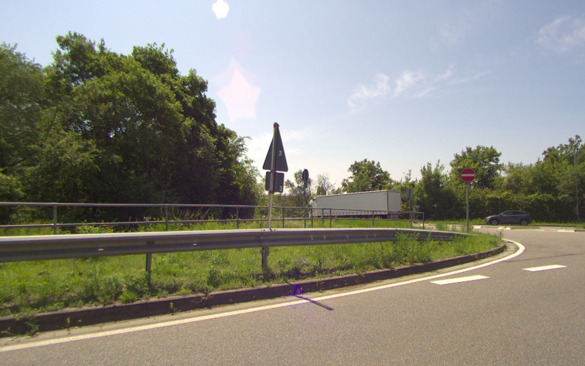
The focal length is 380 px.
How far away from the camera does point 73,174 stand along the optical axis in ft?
54.6

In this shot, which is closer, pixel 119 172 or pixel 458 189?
pixel 119 172

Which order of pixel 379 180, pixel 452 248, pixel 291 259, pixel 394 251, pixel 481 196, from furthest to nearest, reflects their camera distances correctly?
pixel 379 180 > pixel 481 196 > pixel 452 248 > pixel 394 251 > pixel 291 259

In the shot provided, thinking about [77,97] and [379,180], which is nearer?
[77,97]

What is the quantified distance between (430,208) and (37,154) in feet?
145

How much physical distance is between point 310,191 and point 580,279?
70.8 m

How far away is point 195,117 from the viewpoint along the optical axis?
2766 centimetres

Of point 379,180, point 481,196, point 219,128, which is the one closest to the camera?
point 219,128

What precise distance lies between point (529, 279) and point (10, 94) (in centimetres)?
2459

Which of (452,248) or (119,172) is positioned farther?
(119,172)

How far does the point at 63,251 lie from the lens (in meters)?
4.77

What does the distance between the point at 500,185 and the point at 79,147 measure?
45.5m

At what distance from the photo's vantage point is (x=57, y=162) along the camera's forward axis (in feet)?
55.5

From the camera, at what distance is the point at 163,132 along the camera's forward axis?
21.6m

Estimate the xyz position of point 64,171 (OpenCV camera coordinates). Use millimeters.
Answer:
(-9891, -492, 16263)

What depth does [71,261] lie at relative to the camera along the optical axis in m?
5.84

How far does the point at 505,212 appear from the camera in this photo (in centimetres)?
3934

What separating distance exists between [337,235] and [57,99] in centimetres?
1979

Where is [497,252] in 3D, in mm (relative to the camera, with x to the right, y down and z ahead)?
(5699, 1877, 10637)

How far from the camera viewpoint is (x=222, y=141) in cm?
2903

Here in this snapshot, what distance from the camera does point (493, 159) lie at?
53.4m

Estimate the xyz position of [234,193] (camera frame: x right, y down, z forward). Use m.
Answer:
(-4.52, 0.79, 29.37)

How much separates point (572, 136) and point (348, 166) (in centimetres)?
3092
